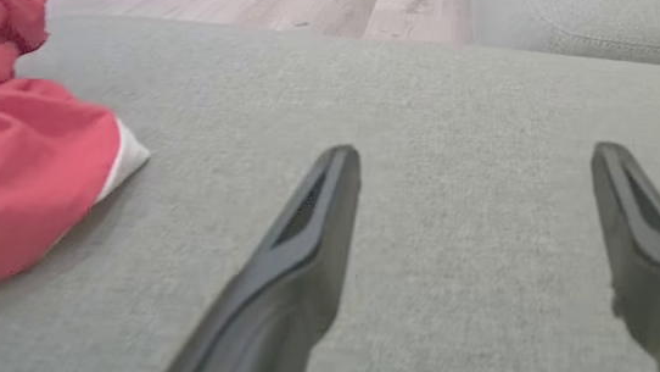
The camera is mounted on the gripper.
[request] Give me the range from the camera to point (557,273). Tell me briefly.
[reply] The camera is separated from point (557,273) by 0.228 m.
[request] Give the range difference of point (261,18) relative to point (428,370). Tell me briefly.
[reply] The range offset of point (261,18) beyond point (428,370) is 1.257 m.
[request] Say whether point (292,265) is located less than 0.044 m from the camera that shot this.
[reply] no
